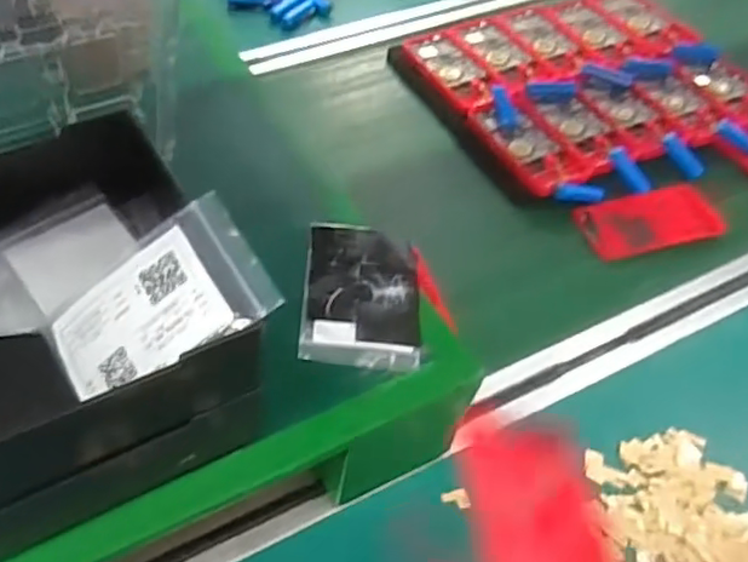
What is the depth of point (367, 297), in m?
0.459
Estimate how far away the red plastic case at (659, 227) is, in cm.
65.3
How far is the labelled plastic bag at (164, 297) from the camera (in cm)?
32.8
